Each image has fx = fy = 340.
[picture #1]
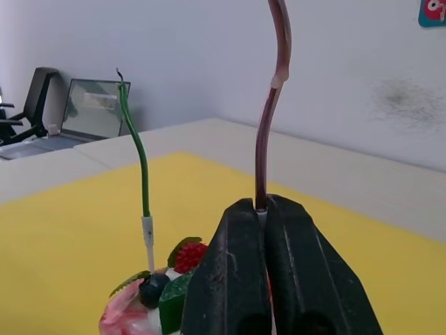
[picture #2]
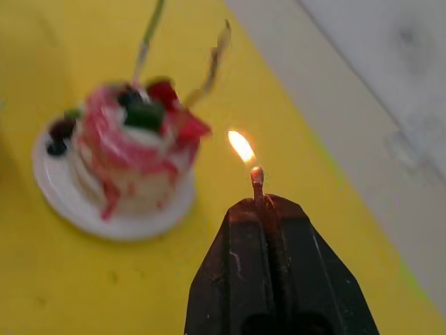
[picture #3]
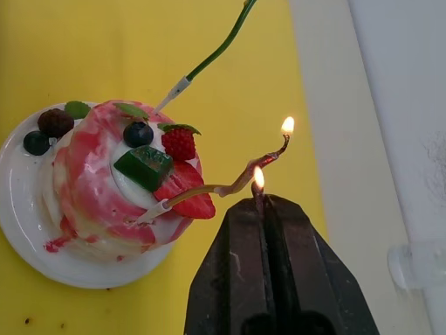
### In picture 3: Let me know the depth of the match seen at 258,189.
approximately 4.2in

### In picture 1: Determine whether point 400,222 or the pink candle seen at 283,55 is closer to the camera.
the pink candle seen at 283,55

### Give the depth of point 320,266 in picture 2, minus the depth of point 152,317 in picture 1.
-2.8in

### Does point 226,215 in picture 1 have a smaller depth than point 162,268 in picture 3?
yes

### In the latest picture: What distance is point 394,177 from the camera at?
approximately 28.0in

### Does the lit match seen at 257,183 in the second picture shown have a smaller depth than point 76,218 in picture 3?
yes

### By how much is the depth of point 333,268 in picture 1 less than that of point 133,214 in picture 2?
7.3in

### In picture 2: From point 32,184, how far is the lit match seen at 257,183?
approximately 7.7in

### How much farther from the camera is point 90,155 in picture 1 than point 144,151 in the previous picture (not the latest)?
17.9in

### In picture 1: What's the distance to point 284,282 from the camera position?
approximately 2.6in

